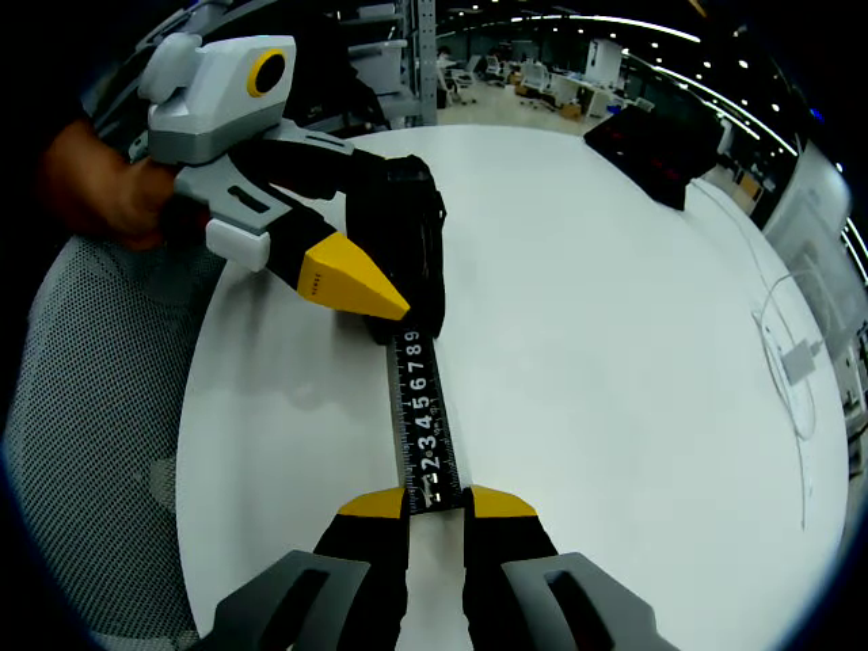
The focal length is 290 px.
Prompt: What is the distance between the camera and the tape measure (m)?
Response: About 0.106 meters from the camera.

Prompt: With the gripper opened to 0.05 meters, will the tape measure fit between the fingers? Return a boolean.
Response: True

